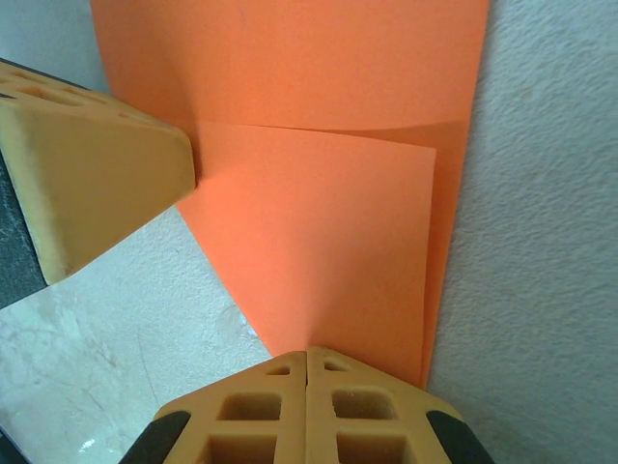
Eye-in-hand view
1. How far is pixel (46,168) from where the picture was taken in inches? Number only.
2.7
2. the depth at pixel (448,252) in inches? Number only.
2.7
3. In this photo, does pixel (363,274) lie less than 2 inches from the point the shot was taken from?
no
